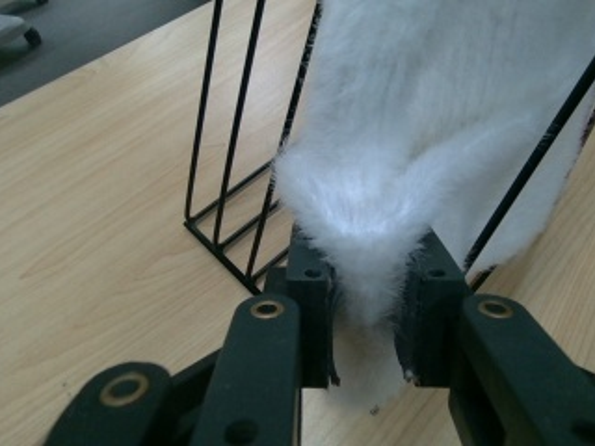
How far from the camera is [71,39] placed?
1.537m

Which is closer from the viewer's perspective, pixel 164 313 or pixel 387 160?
pixel 387 160

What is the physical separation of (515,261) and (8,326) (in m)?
0.296

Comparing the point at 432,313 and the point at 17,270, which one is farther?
the point at 17,270

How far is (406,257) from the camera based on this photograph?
0.085m

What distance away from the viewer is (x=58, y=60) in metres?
1.468

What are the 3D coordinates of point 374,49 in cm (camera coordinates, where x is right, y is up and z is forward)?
(1.7, 3.8, 8.7)

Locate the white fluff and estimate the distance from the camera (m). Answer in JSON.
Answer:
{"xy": [369, 270], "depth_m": 0.084}

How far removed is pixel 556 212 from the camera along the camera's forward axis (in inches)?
9.74

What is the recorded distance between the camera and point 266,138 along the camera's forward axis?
0.310 metres

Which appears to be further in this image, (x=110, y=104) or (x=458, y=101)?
(x=110, y=104)

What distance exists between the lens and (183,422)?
0.063 metres

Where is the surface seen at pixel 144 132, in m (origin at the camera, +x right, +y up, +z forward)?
(-0.121, 0.072, 0.325)

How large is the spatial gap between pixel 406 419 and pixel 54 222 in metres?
0.252

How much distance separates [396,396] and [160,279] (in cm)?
14.9

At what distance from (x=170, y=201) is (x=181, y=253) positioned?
0.045 metres

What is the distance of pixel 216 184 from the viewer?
0.941 ft

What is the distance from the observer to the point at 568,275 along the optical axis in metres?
0.222
